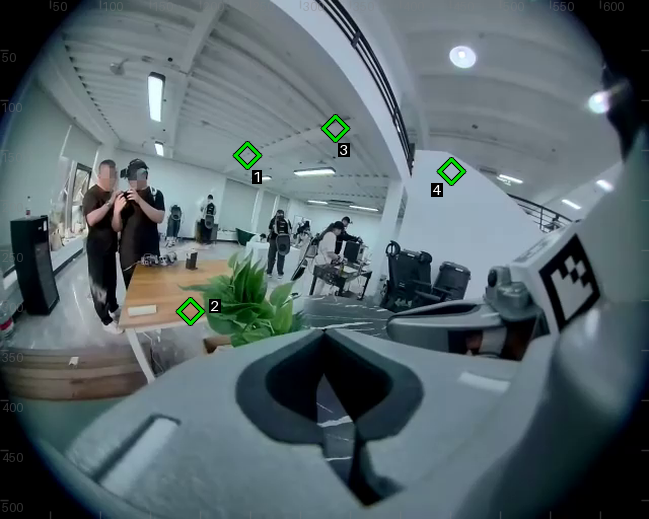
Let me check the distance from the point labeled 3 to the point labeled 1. 2.70 m
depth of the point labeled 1 3.27 m
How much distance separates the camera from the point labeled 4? 2.83 m
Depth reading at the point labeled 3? 1.80 m
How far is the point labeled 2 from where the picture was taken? 0.69 m
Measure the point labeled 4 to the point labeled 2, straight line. 5.07 m
